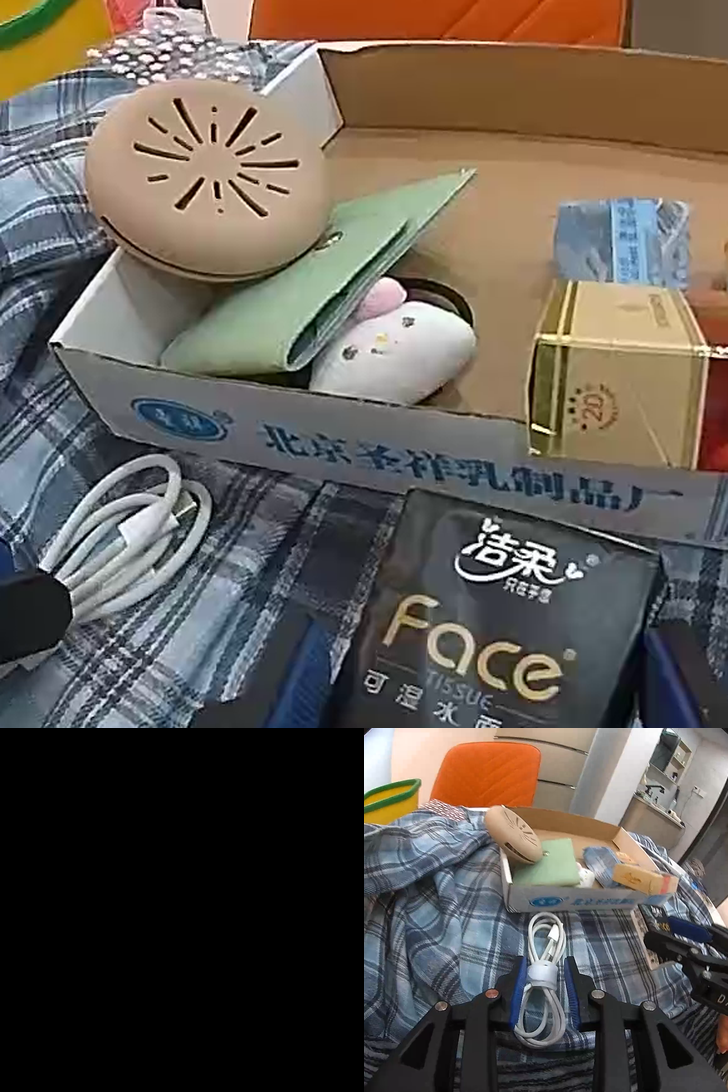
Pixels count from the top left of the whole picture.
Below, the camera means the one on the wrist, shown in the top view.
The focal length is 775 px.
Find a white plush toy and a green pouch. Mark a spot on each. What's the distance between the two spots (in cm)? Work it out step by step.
White plush toy: pixel (393, 354), depth ≈ 19.4 cm
Green pouch: pixel (309, 303), depth ≈ 19.3 cm
Offset in the image plane ≈ 2.6 cm
Depth offset = 19.4 − 19.3 = 0.1 cm
Straight-line distance = √(offset in the image plane² + depth offset²) = √(2.6² + 0.1²) = 2.6 cm
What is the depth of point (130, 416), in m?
0.20
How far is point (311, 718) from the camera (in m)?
0.11
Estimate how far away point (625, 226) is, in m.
0.20
